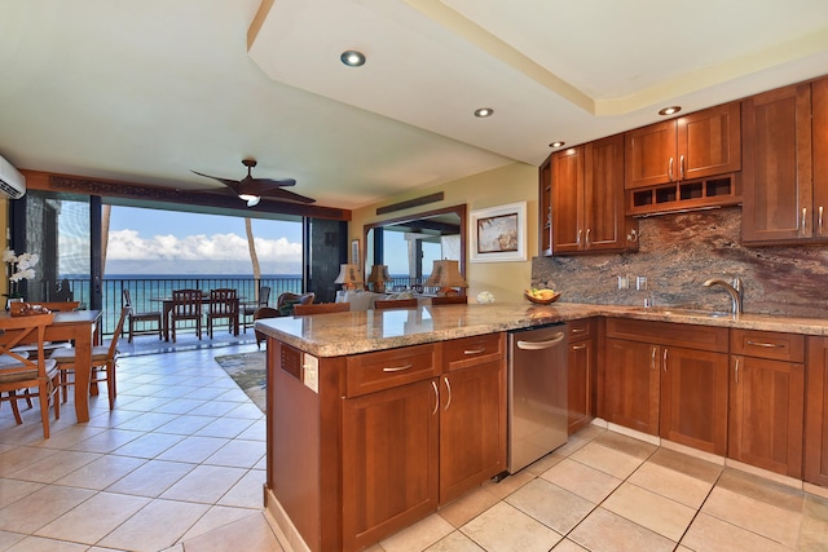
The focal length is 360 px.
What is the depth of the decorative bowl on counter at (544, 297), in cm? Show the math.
Edge pixels: (524, 296), (560, 296)
True size ~ 31.7 cm
Size in pixels = 560 - 524 = 36 px
Depth = focal length * true size / size in pixels = 360 * 31.7 / 36 = 317.0 cm
